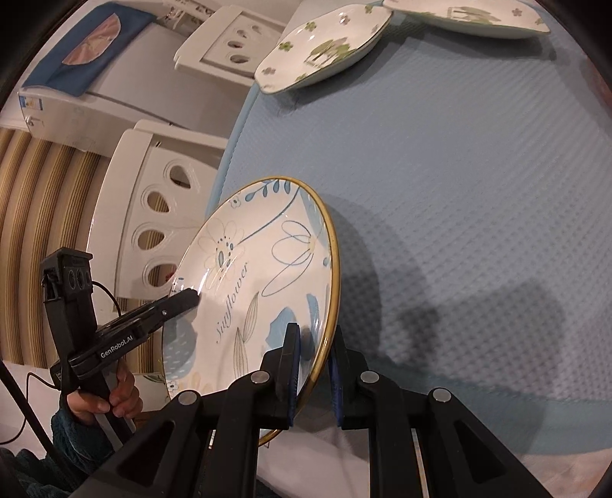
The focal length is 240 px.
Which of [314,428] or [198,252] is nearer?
[314,428]

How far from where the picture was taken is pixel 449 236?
114 mm

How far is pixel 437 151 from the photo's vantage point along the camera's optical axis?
12.2 cm

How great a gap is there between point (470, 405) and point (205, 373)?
19.1 centimetres

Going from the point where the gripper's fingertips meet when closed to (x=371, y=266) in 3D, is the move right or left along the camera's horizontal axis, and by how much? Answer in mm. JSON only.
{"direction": "right", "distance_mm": 39}

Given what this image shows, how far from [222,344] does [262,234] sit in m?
0.09

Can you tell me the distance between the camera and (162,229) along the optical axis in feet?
1.09

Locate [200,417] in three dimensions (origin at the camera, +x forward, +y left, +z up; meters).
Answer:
(0.060, 0.034, -0.047)

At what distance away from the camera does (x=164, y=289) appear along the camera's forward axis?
0.34 m

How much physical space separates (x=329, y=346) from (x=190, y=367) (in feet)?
0.50

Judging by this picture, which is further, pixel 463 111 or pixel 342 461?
pixel 342 461

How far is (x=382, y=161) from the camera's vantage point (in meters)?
0.15

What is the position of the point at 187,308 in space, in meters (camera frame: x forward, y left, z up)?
(0.197, 0.111, -0.036)

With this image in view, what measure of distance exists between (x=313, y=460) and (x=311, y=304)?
0.454 ft

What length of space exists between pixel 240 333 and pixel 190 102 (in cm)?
97.5

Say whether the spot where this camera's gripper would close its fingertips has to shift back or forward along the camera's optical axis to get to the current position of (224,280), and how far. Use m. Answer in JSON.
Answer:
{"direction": "forward", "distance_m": 0.063}

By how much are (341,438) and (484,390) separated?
0.331 feet

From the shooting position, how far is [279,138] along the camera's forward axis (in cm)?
21.8

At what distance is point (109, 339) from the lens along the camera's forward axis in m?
0.14

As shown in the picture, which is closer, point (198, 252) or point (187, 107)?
point (198, 252)

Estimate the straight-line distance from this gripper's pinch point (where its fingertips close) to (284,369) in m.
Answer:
0.05

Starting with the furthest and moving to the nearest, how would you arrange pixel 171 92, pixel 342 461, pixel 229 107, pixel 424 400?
pixel 229 107, pixel 171 92, pixel 342 461, pixel 424 400

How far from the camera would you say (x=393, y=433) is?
0.163 ft

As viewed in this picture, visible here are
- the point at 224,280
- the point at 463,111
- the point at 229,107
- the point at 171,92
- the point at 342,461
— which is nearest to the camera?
the point at 463,111

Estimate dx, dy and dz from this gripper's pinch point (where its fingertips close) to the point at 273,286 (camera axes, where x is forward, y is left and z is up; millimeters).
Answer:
(26, 24, 26)

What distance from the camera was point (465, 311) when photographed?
0.10 m

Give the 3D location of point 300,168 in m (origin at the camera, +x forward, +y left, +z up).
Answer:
(0.192, 0.006, 0.088)
